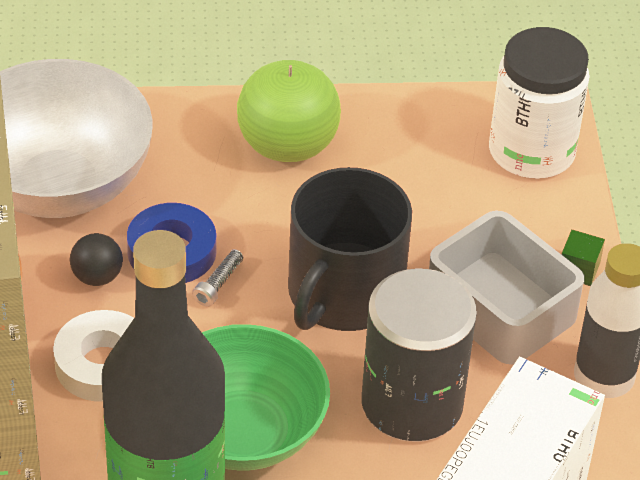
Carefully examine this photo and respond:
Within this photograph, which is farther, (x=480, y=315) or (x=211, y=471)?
(x=480, y=315)

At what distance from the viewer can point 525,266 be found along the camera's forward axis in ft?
5.267

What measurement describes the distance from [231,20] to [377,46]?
22.2cm

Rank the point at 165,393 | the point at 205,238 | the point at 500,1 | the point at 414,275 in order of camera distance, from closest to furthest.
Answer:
1. the point at 165,393
2. the point at 414,275
3. the point at 205,238
4. the point at 500,1

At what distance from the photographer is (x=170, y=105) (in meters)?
1.729

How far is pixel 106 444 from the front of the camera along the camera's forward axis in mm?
1331

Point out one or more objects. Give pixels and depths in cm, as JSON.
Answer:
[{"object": "ball", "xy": [96, 259], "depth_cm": 156.4}, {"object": "bolt", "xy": [217, 279], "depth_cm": 158.2}]

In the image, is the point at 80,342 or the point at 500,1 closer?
the point at 80,342

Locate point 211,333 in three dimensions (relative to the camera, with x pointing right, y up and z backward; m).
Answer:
(-0.078, -0.067, -1.507)

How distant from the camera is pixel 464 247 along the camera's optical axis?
1593 millimetres

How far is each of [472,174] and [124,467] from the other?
484mm

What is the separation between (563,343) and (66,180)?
0.411 m

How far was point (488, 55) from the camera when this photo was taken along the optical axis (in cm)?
310.3

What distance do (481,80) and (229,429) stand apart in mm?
1636

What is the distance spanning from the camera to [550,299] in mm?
1541

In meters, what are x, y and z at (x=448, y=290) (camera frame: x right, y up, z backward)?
(0.089, -0.035, -1.455)

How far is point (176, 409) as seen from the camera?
4.165ft

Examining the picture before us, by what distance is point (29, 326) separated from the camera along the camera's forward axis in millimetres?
1563
